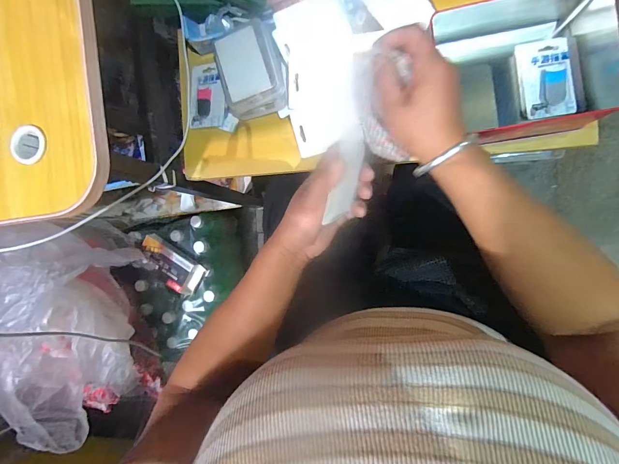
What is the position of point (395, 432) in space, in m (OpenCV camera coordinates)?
(0.045, 0.104, 0.168)

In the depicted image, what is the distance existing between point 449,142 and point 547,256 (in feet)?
0.411

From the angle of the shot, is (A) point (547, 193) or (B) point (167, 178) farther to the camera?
(A) point (547, 193)

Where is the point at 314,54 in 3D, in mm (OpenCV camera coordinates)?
(7, -249, 457)

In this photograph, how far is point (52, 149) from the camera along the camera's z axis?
250 mm

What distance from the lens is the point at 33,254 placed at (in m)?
0.547

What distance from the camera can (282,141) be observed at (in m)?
0.505

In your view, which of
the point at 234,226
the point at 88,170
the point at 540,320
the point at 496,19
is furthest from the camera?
the point at 234,226

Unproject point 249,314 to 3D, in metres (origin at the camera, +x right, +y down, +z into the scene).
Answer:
(-0.064, 0.088, 0.344)

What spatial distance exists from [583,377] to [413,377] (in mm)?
161

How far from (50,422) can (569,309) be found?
814mm

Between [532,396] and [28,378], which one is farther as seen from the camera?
[28,378]

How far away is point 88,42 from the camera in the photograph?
25.0cm

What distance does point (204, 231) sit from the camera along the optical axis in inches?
33.23

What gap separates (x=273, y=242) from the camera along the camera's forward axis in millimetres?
348

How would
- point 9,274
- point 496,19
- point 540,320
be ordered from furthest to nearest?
point 9,274 → point 496,19 → point 540,320

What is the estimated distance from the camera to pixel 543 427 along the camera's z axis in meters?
0.156

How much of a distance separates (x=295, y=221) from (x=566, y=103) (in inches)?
15.49

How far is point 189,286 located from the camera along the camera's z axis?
0.824 m

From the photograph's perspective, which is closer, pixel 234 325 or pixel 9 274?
pixel 234 325

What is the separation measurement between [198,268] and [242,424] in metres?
0.683

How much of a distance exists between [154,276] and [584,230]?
119.8 centimetres

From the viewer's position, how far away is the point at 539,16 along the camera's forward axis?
1.443 feet
